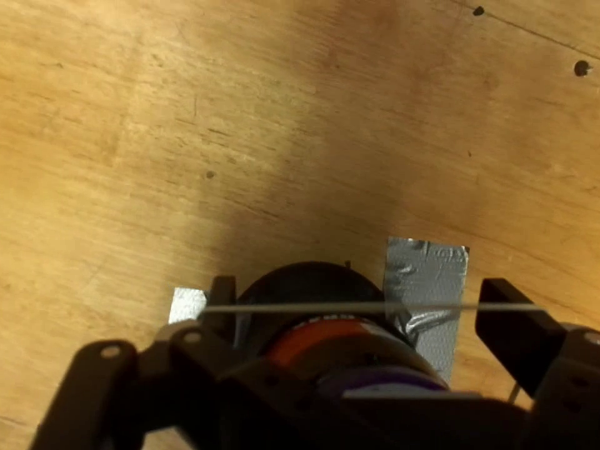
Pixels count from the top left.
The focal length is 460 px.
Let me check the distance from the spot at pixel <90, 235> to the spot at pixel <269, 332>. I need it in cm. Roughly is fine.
It's about 12 centimeters.
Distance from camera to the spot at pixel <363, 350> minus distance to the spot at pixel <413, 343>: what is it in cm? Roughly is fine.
I'd say -12 centimeters.
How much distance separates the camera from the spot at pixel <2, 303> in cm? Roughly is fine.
24 centimeters from the camera.
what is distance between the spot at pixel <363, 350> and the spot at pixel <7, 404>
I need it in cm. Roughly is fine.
Around 21 centimeters, point to point.
